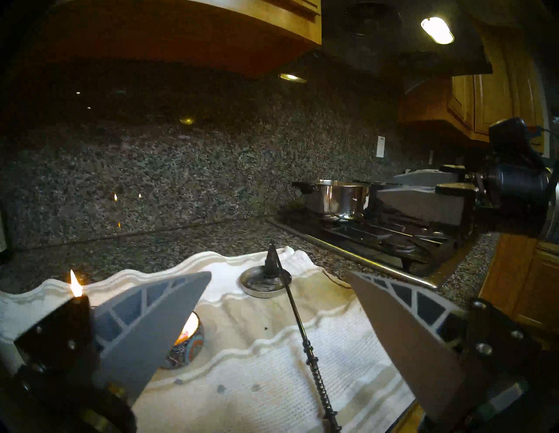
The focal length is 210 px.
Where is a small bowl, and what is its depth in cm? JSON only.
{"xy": [183, 352], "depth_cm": 17.3}
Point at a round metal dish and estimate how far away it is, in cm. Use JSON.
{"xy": [255, 284], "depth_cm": 32.5}
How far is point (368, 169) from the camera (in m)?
1.074
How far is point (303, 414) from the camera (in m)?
0.142
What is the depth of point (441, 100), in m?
0.918
